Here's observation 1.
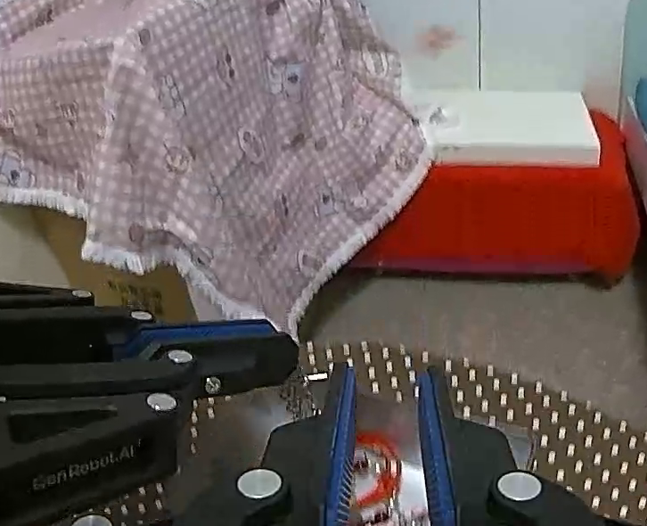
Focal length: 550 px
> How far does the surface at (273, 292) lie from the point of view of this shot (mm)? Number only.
1035
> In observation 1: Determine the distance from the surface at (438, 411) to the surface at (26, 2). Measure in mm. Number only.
1154
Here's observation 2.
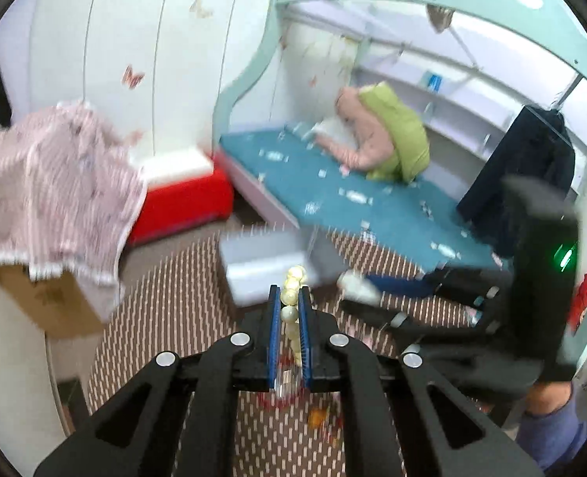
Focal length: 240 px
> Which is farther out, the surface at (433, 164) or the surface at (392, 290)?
surface at (433, 164)
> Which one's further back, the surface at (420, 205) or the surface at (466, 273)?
surface at (420, 205)
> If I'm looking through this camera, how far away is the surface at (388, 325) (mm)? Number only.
132
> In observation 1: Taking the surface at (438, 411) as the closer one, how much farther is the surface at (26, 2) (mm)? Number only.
800
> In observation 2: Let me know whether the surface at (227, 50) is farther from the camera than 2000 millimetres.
no
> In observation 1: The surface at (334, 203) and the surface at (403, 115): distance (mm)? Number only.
242
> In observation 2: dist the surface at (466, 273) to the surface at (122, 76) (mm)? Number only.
1427
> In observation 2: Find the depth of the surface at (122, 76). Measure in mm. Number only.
756
